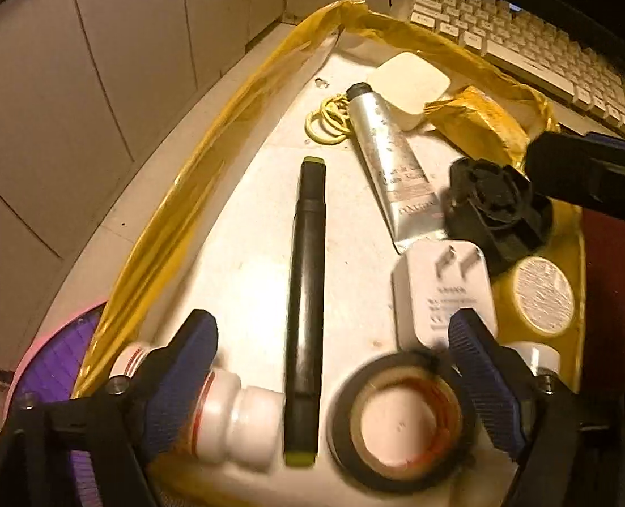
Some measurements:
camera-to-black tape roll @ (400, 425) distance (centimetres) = 13.5
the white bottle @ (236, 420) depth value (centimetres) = 10.1
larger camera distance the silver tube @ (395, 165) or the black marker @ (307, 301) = silver tube
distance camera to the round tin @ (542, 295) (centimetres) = 13.4
